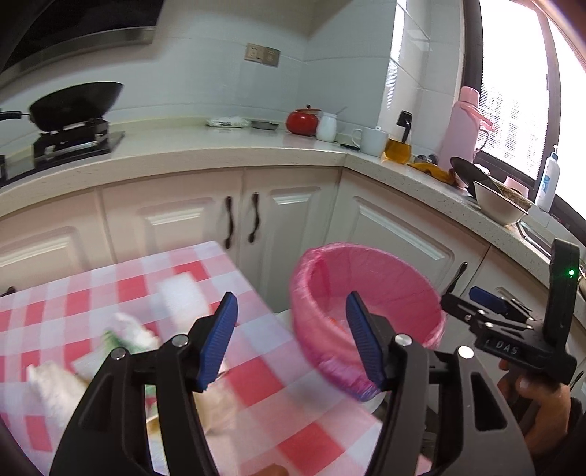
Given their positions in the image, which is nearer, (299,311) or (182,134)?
(299,311)

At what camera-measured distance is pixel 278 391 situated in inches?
8.86

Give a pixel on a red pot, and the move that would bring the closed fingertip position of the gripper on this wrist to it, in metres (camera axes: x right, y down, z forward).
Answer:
(302, 120), offset (0.041, -0.508, 0.670)

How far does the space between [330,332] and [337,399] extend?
3.66 inches

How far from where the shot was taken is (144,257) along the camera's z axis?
37.3 cm

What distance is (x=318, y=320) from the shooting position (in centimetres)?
24.7

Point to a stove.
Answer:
[73,145]

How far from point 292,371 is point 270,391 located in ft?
0.13

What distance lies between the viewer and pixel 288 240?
2.108 feet

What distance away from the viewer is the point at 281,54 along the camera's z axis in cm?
80.5

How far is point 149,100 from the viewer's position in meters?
0.62

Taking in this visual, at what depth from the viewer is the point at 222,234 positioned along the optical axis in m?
0.49

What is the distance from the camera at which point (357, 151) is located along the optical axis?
26.24 inches

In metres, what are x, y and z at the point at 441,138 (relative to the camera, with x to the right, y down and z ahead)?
(0.671, -0.457, 0.773)

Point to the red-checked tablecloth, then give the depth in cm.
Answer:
(121, 285), 30.1 cm

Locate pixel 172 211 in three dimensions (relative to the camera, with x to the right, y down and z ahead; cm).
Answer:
(-23.3, -5.8, 39.5)

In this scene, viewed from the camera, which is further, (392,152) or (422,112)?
(422,112)

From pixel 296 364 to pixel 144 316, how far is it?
22.9cm

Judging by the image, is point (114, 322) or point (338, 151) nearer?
point (114, 322)

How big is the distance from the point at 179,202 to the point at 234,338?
274 millimetres
